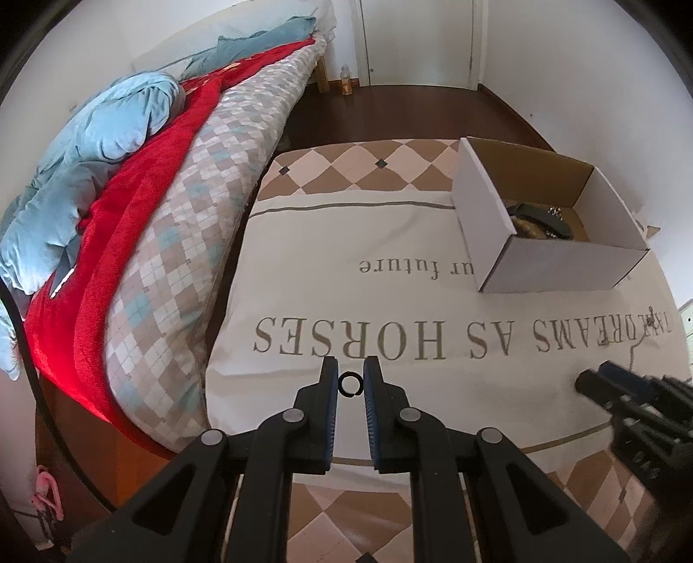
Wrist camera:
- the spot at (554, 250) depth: 0.138 m
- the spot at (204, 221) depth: 0.288 m
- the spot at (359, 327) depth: 0.194 m
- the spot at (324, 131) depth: 1.212 m
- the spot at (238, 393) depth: 0.177 m
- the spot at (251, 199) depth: 0.370 m
